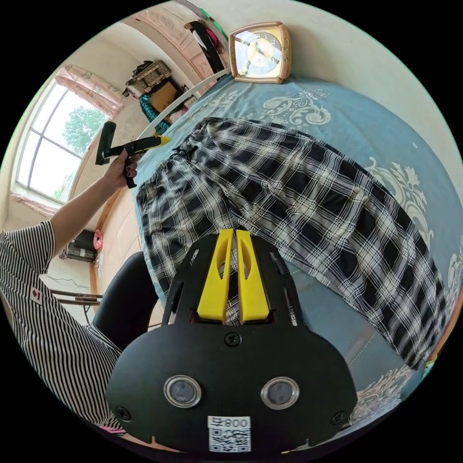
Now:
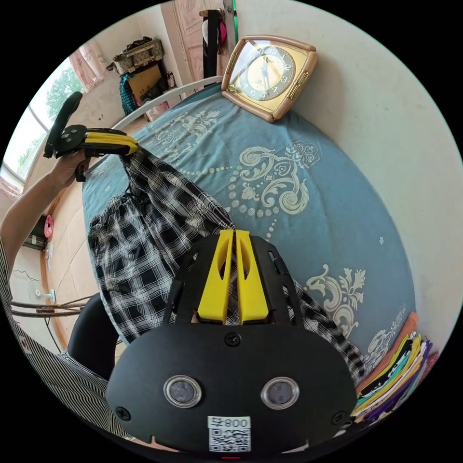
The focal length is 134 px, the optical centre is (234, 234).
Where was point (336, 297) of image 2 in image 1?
[398, 190]
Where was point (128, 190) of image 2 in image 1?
[174, 152]
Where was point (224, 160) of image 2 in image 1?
[251, 110]
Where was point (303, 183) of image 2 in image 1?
[322, 107]
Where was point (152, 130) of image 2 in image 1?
[186, 117]
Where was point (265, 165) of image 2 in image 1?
[285, 104]
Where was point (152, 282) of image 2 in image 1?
[196, 207]
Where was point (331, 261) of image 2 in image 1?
[374, 155]
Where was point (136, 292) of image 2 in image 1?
[179, 224]
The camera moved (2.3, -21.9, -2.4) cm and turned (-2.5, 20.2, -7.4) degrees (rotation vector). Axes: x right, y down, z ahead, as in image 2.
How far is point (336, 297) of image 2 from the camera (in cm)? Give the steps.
In image 1: (398, 190)
Lens distortion: too large to triangulate
Depth by eye ≈ 26.4 cm
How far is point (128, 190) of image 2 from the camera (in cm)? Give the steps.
In image 1: (174, 152)
Lens distortion: too large to triangulate
Depth by eye ≈ 33.6 cm
